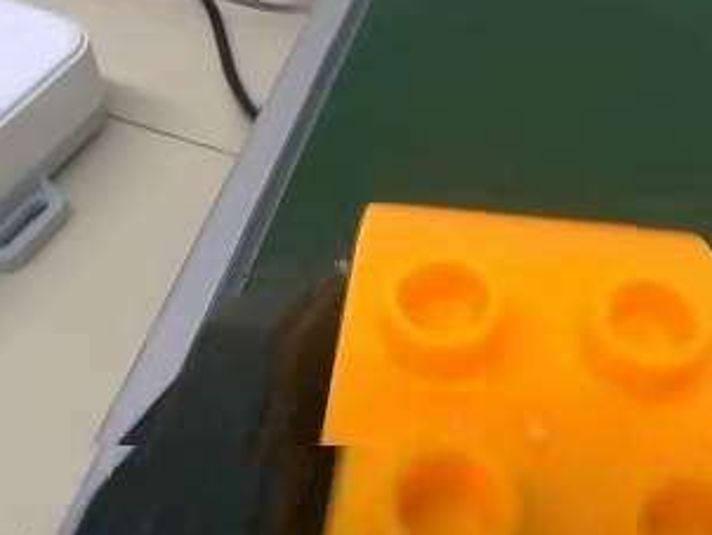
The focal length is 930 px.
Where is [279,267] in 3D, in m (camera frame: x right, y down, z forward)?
(-0.010, 0.000, 0.130)

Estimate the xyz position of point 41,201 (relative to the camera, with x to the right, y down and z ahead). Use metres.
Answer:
(-0.075, -0.016, 0.235)

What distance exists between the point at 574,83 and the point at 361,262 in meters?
0.086

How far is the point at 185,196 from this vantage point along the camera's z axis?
0.794 feet

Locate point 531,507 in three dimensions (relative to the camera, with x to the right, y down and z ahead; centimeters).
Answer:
(1.3, 1.8, 7.0)

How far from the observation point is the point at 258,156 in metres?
0.144

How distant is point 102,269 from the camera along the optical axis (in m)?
0.226

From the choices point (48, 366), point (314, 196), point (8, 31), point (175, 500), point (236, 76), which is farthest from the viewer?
point (236, 76)

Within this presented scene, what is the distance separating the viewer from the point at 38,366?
20.9cm

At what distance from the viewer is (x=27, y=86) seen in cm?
22.5

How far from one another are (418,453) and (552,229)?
2.5cm

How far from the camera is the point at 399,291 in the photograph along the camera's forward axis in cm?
7.9

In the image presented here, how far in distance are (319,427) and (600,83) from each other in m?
0.095

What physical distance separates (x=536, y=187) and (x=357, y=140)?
29mm

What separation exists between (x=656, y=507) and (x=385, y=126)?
0.293 feet

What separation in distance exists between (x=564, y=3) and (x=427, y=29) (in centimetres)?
2.8

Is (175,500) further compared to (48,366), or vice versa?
(48,366)

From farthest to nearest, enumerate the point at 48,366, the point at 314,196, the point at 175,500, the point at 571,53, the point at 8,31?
the point at 8,31
the point at 48,366
the point at 571,53
the point at 314,196
the point at 175,500

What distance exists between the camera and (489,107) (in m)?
0.150

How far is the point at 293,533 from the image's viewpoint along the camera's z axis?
72 mm

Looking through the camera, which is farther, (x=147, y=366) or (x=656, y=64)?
(x=656, y=64)

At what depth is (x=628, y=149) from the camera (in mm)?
143

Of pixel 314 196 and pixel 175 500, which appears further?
pixel 314 196
